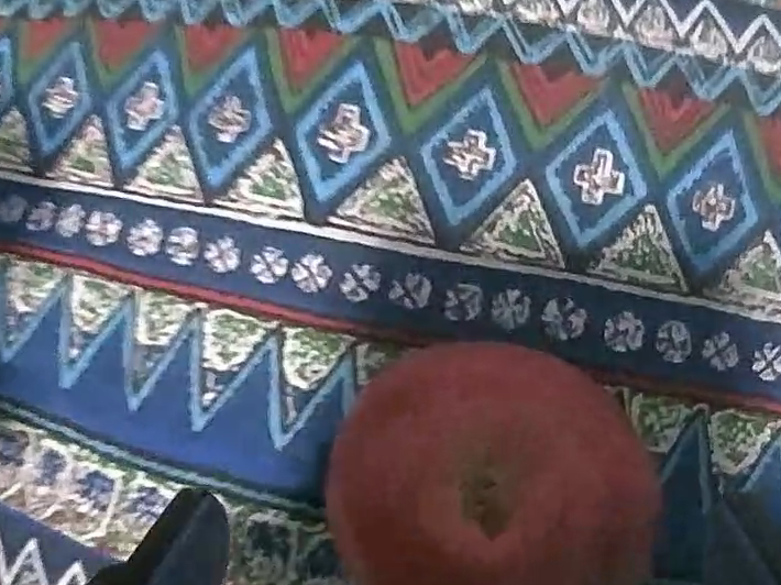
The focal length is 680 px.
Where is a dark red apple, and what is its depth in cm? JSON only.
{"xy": [491, 492], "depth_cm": 11.9}
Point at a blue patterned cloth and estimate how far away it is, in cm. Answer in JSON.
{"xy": [94, 239], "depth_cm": 19.0}
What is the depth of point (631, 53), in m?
0.183
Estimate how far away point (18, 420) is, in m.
0.177
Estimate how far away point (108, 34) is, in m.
0.194
